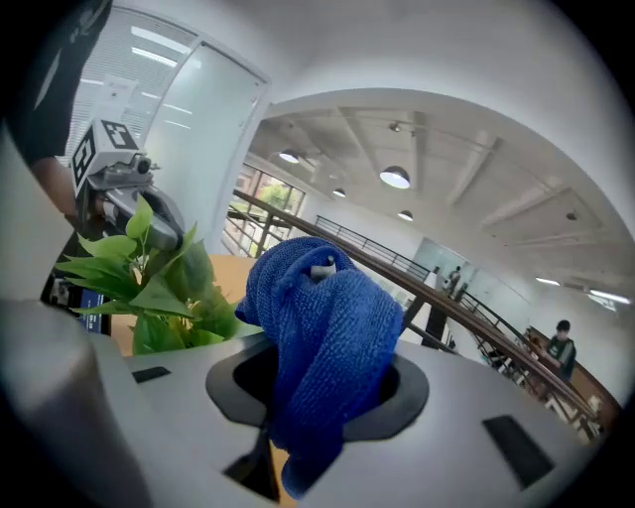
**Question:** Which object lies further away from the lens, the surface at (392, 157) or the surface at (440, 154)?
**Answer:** From the camera's viewpoint, the farther of the surface at (392, 157) and the surface at (440, 154) is the surface at (392, 157).

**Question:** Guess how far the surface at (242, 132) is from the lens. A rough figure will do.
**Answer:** The camera sees the surface at (242, 132) at a depth of 4 ft.

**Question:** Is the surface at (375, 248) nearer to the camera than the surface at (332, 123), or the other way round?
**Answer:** Comparing how far the surface at (332, 123) and the surface at (375, 248) are from the camera, the nearer is the surface at (332, 123).

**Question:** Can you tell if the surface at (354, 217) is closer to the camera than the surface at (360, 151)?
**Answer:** Nope

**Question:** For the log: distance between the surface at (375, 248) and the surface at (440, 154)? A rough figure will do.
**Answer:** The surface at (375, 248) and the surface at (440, 154) are 14 ft apart.

